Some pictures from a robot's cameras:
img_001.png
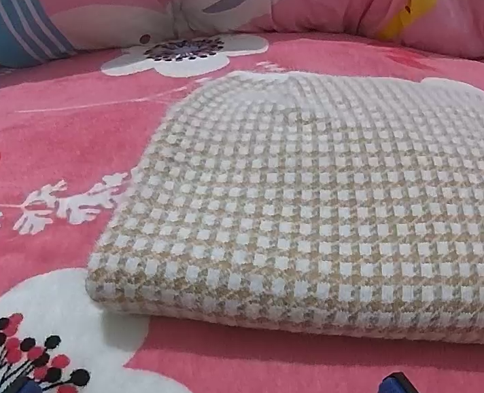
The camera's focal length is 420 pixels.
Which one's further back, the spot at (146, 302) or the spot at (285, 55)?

The spot at (285, 55)

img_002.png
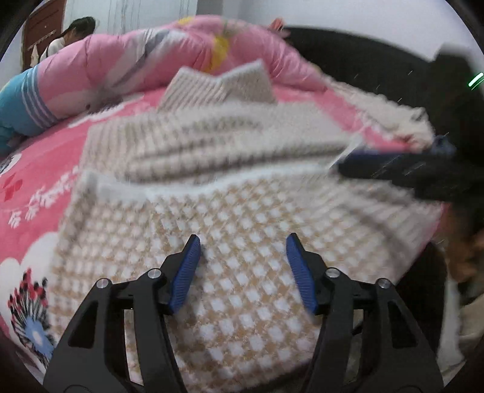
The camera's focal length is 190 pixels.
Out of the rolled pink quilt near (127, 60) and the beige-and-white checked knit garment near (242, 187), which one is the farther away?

The rolled pink quilt

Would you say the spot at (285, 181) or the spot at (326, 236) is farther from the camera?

The spot at (285, 181)

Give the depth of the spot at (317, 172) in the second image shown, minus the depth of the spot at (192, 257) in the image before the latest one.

-0.03 m

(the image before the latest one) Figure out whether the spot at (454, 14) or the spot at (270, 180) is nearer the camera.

The spot at (270, 180)

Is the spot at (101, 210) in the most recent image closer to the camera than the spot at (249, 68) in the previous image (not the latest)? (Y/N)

Y

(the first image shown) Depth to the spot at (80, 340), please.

Approx. 0.22 m

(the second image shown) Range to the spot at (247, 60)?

Approx. 0.55 m

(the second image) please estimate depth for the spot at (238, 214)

Approx. 0.14 m

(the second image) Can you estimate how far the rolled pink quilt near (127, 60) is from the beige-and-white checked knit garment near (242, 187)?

Approx. 0.56 m

